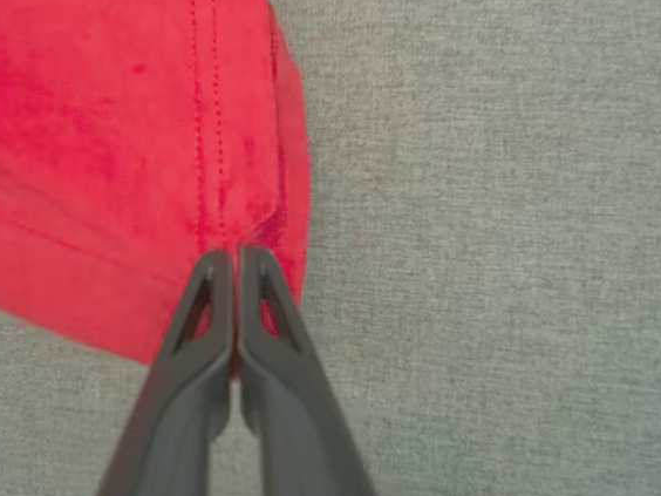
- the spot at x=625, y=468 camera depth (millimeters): 172
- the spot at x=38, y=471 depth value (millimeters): 176
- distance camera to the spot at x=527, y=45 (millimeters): 174
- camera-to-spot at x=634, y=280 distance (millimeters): 171
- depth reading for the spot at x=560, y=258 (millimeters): 171
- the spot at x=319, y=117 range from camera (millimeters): 172
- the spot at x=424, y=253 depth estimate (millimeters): 170
